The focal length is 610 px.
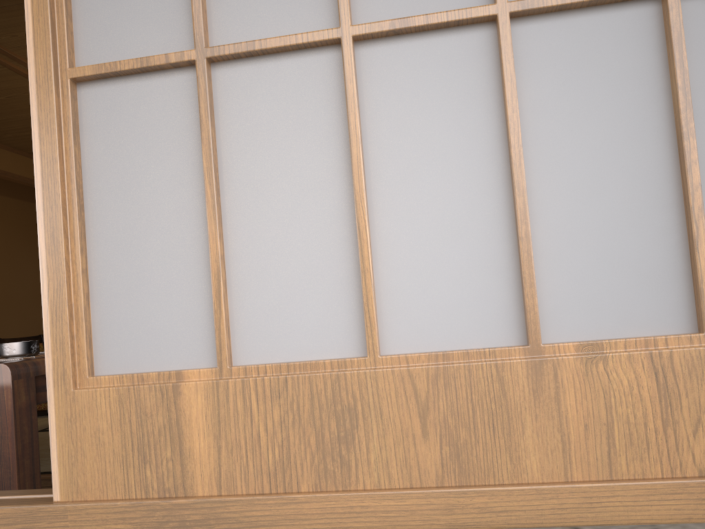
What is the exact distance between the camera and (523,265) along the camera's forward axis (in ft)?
1.64

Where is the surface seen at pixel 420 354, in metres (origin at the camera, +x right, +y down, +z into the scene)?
(0.06, 0.06, 0.51)

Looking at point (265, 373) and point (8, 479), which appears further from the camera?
point (8, 479)

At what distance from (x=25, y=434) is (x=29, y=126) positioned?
5.35 metres

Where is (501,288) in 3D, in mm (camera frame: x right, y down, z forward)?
(895, 73, 3667)

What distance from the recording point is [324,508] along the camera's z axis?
502 mm

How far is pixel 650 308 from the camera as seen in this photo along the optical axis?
3254mm

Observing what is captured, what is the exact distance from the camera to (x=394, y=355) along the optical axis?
516 millimetres

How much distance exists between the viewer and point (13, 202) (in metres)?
7.52

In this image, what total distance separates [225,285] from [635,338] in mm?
346

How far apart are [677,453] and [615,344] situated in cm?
9

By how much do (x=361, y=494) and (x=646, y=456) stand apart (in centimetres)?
22

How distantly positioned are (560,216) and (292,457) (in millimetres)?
3209

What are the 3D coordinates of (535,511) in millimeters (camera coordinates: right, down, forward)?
(143, 183, 476)

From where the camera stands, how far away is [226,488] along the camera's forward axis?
52cm

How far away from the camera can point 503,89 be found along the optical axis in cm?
51

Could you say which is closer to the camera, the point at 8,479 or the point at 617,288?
the point at 8,479

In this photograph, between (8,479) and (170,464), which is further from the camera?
(8,479)

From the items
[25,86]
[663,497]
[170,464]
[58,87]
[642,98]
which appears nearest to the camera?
[663,497]

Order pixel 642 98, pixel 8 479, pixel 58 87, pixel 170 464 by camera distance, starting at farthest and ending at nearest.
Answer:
pixel 642 98
pixel 8 479
pixel 58 87
pixel 170 464

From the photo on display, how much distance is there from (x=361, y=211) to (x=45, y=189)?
0.95 feet

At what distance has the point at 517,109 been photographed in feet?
1.66

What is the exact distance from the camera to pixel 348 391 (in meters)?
0.51
